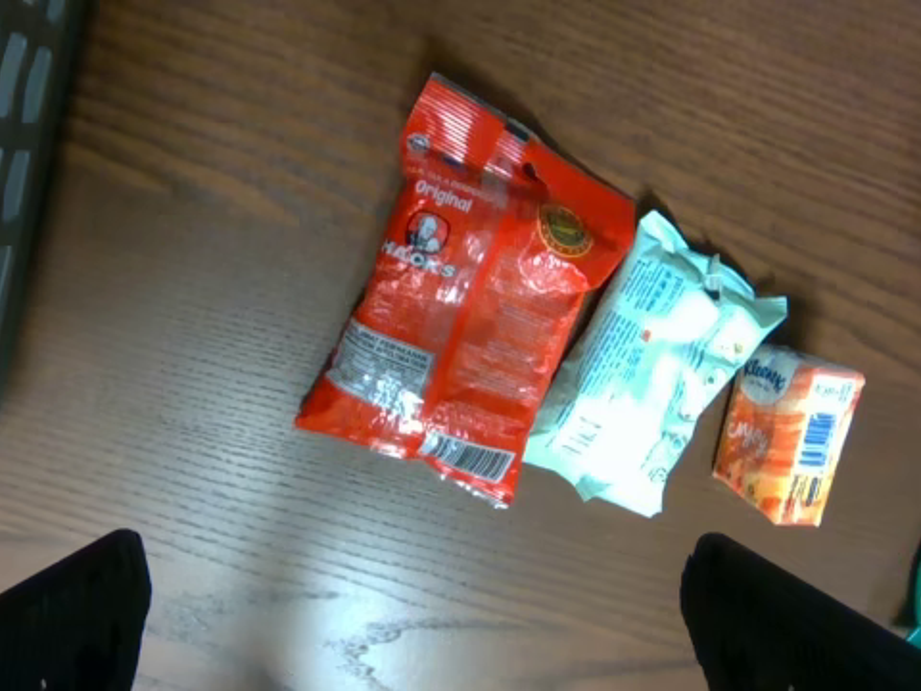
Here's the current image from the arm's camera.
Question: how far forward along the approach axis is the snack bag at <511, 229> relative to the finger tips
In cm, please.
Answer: About 18.2 cm.

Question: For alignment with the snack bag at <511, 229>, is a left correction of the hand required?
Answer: No.

